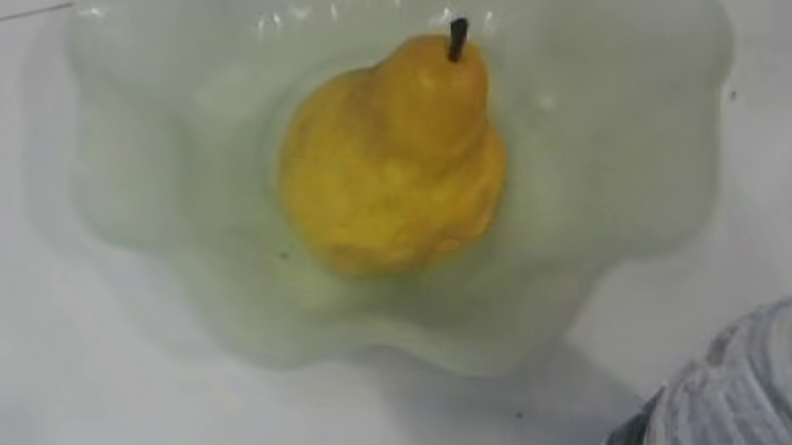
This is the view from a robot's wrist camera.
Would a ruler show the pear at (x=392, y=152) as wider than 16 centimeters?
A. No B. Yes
A
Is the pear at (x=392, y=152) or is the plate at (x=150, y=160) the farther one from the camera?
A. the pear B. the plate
B
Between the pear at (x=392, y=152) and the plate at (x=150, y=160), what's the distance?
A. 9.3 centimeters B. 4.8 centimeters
A
